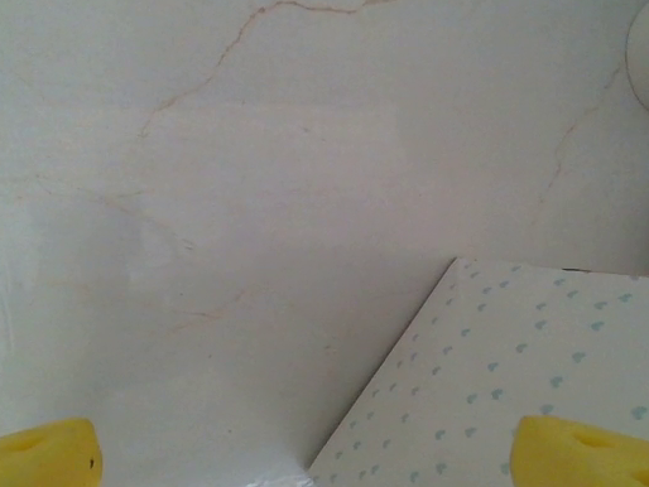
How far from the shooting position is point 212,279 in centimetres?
17.5

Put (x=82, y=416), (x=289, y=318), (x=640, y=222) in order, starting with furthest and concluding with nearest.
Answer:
1. (x=640, y=222)
2. (x=289, y=318)
3. (x=82, y=416)

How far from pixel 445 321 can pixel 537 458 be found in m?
0.103

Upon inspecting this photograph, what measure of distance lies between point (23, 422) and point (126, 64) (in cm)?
12.0

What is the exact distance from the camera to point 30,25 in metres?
0.148

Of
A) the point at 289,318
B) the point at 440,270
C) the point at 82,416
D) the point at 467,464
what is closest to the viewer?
the point at 467,464

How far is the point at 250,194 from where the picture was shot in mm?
179

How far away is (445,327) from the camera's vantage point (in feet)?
0.610

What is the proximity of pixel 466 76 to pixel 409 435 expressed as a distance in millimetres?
150

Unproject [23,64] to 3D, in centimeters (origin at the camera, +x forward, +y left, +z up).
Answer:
(14.7, 9.2, 5.5)

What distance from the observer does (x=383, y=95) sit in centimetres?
20.1

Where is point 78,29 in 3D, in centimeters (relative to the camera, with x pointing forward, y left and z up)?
(15.3, 7.7, 6.8)

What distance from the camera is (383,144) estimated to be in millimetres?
202

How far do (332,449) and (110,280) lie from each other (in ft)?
0.337

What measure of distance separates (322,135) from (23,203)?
4.15 inches

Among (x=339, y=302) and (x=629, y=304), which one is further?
(x=339, y=302)

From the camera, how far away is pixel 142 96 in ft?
0.532

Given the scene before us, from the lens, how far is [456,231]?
0.219 meters

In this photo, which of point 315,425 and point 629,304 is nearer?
point 629,304

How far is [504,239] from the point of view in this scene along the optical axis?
23.1 cm

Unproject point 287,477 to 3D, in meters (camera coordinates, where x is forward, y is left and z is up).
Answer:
(0.190, 0.015, -0.091)

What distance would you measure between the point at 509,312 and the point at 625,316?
0.037 m

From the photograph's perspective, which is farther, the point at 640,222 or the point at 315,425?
the point at 640,222
